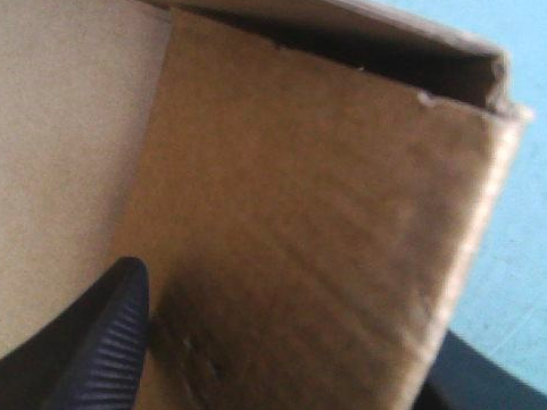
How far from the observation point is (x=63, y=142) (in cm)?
17.4

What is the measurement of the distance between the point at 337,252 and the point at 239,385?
0.034 m

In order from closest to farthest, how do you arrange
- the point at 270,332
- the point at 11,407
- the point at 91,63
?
the point at 11,407, the point at 270,332, the point at 91,63

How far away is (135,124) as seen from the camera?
17.5 cm

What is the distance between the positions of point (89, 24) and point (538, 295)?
17.2cm

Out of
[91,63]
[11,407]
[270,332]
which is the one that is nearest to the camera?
[11,407]

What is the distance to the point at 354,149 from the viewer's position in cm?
8.6

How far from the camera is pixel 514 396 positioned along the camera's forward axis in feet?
0.253

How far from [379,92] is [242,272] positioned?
1.72 inches

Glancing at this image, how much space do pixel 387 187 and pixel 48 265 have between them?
0.135 metres

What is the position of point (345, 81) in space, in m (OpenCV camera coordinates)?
(0.011, -0.020, 0.089)

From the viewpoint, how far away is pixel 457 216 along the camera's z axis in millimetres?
69

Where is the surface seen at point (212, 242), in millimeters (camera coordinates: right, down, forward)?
(-13, 8, 119)

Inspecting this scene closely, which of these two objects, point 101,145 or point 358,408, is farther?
point 101,145

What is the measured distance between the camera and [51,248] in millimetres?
179

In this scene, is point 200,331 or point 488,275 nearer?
point 200,331

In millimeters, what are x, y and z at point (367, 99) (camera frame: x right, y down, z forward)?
(14, -16, 84)

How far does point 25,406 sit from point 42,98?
4.97 inches

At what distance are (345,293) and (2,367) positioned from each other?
0.048m

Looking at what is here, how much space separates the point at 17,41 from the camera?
0.169m

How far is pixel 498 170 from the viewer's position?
68 mm

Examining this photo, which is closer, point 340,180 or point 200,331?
point 340,180

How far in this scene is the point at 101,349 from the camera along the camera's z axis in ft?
0.288
